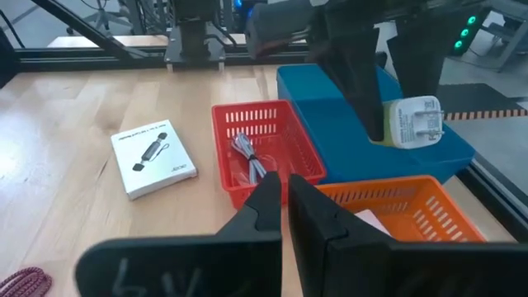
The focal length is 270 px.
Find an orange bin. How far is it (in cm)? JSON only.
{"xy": [409, 202], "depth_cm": 31.0}
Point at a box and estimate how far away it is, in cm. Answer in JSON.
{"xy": [154, 163], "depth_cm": 34.8}
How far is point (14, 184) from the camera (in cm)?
32.8
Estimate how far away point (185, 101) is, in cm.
48.6
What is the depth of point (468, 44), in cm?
298.1
